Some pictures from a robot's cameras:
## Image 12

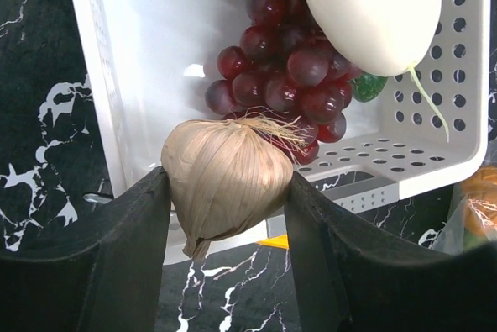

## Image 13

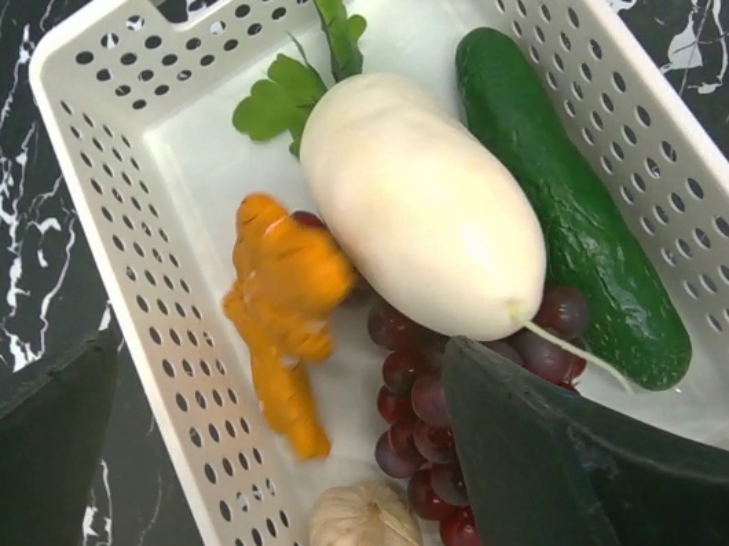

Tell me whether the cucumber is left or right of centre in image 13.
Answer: Right
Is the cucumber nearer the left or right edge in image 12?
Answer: Right
